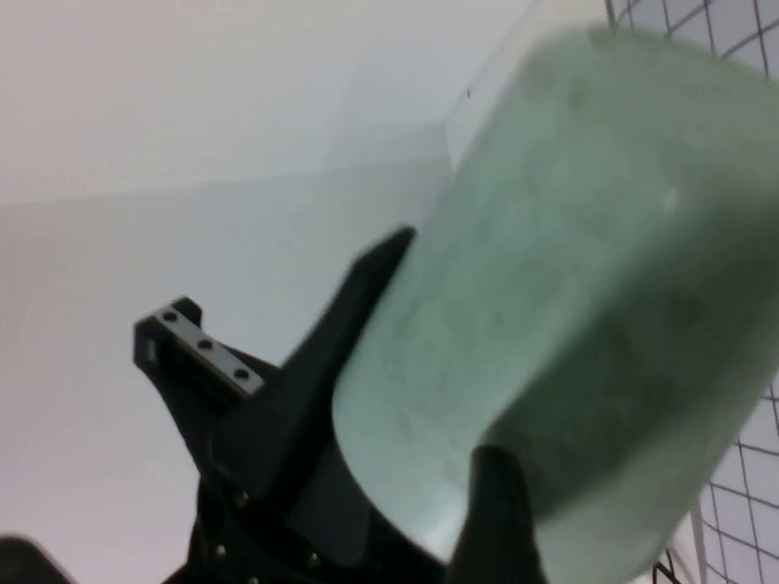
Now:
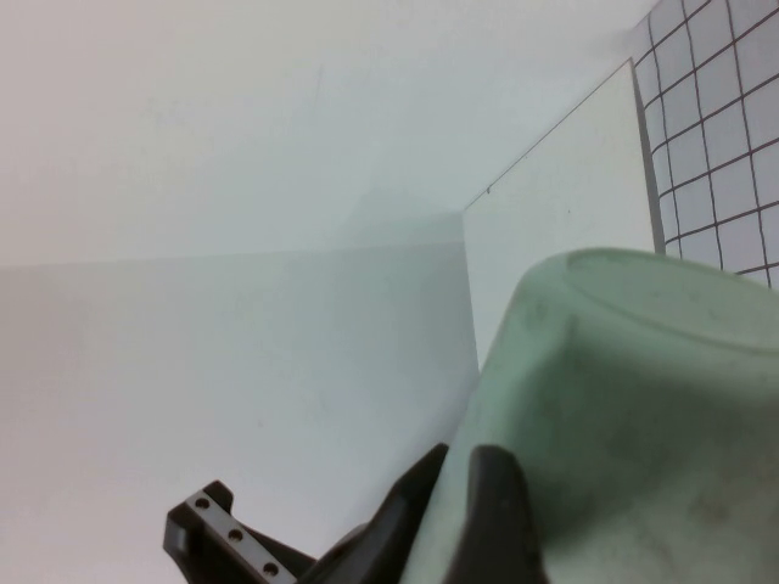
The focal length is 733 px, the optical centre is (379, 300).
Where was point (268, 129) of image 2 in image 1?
[239, 39]
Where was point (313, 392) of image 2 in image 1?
[313, 313]
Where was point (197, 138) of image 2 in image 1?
[170, 53]
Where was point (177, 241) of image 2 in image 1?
[165, 171]
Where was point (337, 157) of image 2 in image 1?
[313, 67]
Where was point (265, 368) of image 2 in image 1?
[264, 292]
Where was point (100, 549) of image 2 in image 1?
[120, 473]
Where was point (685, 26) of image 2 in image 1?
out of view
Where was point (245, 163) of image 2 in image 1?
[221, 79]
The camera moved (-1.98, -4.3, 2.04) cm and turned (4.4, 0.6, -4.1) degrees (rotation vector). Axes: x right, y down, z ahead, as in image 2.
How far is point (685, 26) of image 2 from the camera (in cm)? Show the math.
Match in image 1: out of view, so can't triangulate
Depth by eye ~ 54.9 cm
